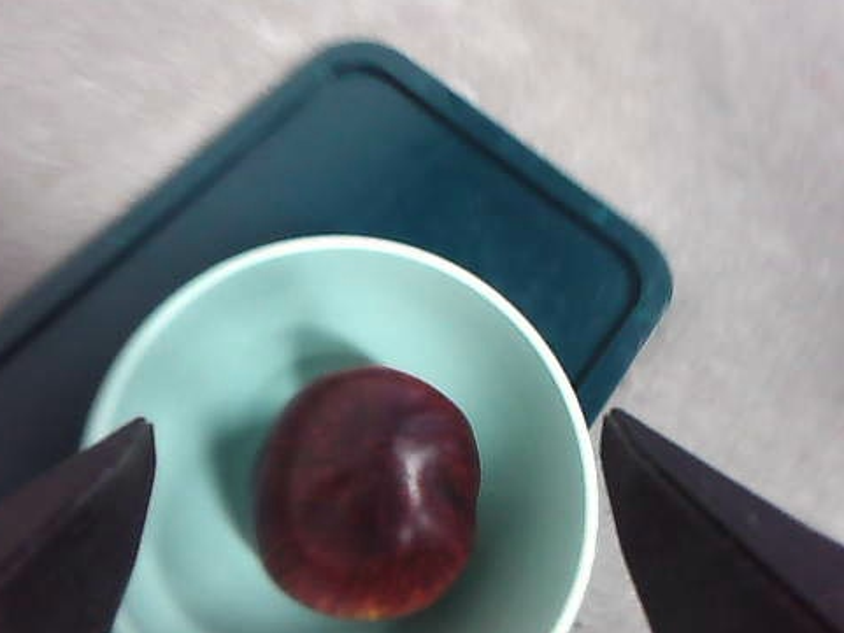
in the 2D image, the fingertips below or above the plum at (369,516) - Above
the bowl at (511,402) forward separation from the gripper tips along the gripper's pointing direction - 0.089m
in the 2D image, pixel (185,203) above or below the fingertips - Above
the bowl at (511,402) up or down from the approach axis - Down
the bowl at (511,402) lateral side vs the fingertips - Right
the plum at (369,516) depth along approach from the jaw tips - 0.050m
